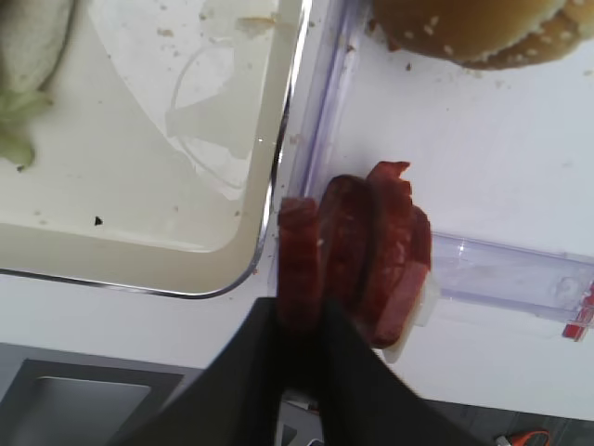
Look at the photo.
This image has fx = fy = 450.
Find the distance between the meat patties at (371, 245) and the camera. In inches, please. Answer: Around 6.4 in
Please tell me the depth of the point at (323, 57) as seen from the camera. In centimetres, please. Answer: Around 19.1 cm
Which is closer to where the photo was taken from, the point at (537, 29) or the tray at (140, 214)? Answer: The point at (537, 29)
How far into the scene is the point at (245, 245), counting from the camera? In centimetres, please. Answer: Around 21.6 cm
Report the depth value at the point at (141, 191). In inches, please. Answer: Around 8.1 in
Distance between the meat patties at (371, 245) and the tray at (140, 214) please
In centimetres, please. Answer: Around 11.1 cm
